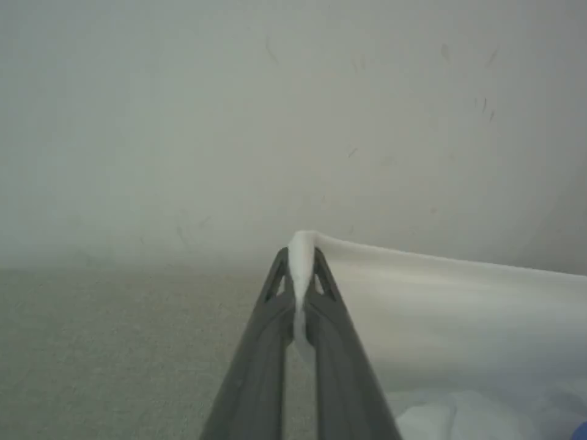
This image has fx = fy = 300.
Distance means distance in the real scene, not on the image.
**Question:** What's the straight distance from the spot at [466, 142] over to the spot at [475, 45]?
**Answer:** 12.2 centimetres.

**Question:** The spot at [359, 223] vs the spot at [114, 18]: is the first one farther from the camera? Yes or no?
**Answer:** Yes.

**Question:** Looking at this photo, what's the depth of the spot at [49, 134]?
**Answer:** 38.2 centimetres.

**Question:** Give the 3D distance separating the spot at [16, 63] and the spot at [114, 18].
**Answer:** 13.2 centimetres.

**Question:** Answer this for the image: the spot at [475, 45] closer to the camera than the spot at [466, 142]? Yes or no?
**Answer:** Yes.

